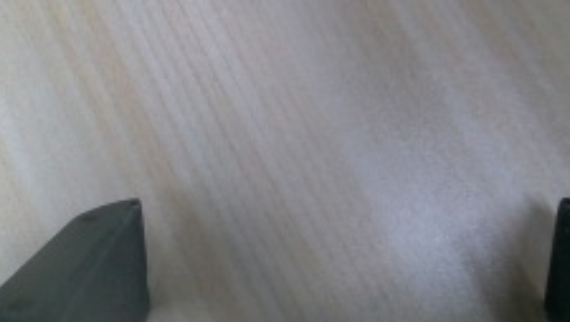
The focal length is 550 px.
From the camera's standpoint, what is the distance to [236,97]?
10.9 centimetres

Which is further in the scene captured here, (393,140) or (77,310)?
(393,140)

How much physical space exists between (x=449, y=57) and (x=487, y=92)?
0.010 meters

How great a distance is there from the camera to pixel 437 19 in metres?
0.109

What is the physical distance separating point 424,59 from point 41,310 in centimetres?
8.0

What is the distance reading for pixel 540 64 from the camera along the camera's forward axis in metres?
0.106

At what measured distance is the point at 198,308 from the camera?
103 mm

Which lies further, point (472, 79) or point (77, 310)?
point (472, 79)

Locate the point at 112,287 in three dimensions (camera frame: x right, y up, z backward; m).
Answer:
(-0.024, -0.018, -0.076)

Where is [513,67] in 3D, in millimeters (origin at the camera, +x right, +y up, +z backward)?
(44, 18, -107)

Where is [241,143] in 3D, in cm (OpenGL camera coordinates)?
(-0.8, 0.3, -10.7)

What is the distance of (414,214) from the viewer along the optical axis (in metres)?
0.103

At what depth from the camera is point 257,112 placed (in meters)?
0.108

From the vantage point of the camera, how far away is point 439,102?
0.106m

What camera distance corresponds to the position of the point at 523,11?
0.108 meters

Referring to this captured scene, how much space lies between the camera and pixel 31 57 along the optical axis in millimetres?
112

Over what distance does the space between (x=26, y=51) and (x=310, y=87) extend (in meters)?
0.057

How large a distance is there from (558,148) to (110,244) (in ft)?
0.270

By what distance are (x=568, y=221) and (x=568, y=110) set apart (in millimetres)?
33

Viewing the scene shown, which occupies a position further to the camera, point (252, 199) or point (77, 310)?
point (252, 199)

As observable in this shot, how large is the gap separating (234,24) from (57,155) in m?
0.043
